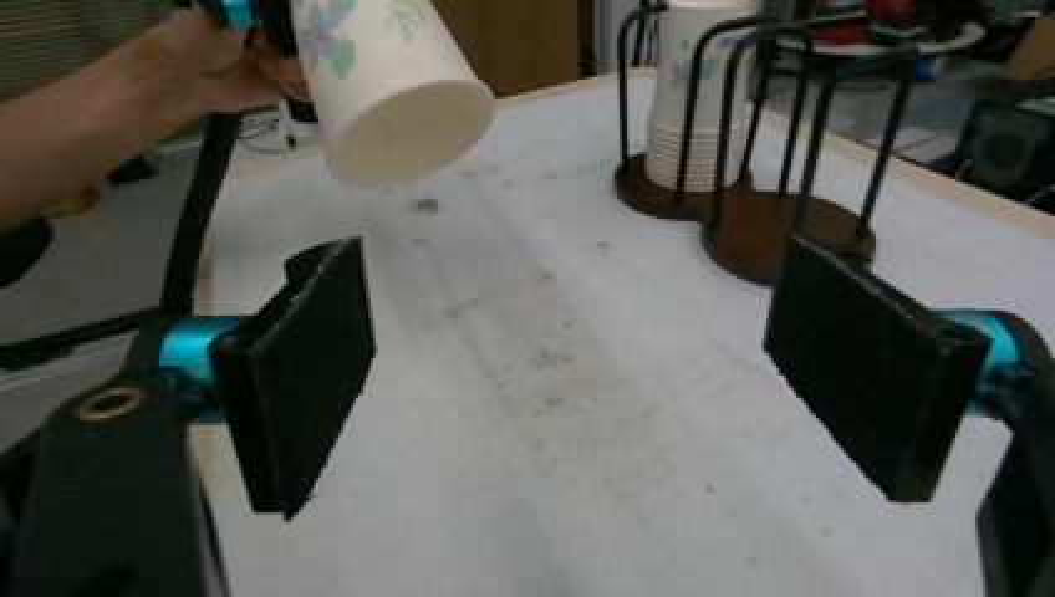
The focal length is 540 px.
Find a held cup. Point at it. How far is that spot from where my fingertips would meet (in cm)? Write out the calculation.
Where the fingertips would meet: at (569, 329), depth ≈ 11.2 cm
Held cup: at (396, 78), depth ≈ 18.0 cm
Ahead = object depth − fingertip depth = 18.0 − 11.2 = 6.8 cm
Right of the fingertips ≈ -5.2 cm
Down from the fingertips ≈ -8.0 cm
Straight-line distance = √(ahead² + right² + down²) = √(6.8² + (-5.2)² + (-8.0)²) = 11.7 cm
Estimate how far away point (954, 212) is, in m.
0.38
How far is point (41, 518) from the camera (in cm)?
4.7
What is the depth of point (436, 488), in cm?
24.1
